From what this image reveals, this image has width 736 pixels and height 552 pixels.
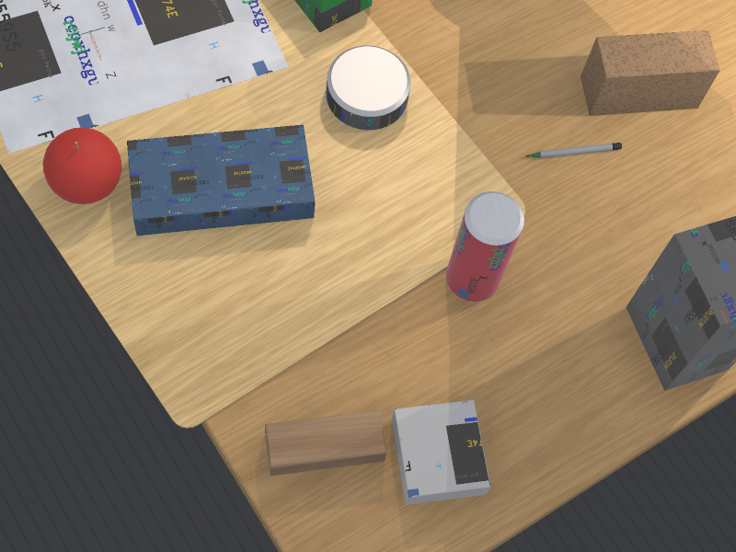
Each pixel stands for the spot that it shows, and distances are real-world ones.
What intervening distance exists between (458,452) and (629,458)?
0.548ft

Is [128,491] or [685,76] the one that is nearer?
[685,76]

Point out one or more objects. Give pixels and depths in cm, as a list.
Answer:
- pen (577, 150): 128.9 cm
- can (367, 87): 126.5 cm

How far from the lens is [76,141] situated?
1179 mm

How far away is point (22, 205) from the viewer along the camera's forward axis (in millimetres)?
2104

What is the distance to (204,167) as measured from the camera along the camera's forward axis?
1.212m

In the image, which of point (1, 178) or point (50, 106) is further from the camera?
point (1, 178)

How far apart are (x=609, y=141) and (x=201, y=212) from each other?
431 mm

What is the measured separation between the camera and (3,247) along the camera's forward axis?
81.52 inches

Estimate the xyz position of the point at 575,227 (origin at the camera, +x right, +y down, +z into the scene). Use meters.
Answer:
(0.208, -0.048, 1.259)

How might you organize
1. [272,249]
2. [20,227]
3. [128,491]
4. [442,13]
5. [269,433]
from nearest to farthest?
[269,433]
[272,249]
[442,13]
[128,491]
[20,227]

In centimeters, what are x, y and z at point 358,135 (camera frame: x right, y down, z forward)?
(-1.0, -14.3, 128.2)

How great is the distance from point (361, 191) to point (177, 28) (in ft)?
0.881

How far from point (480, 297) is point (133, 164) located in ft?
1.170

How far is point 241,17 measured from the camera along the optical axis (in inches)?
52.39

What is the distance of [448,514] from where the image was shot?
1128mm

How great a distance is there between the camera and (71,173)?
3.842ft

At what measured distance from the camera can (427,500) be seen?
44.21 inches
